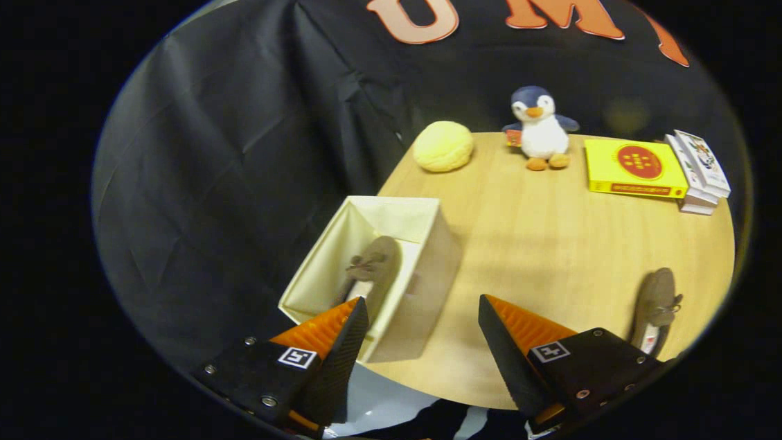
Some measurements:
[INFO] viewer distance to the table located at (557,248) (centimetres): 35.4
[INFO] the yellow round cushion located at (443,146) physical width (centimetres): 16.8
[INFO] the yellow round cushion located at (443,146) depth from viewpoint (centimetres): 55.1
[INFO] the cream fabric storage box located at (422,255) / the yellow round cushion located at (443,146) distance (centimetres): 36.7
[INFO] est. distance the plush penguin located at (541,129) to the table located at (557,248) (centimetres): 30.2
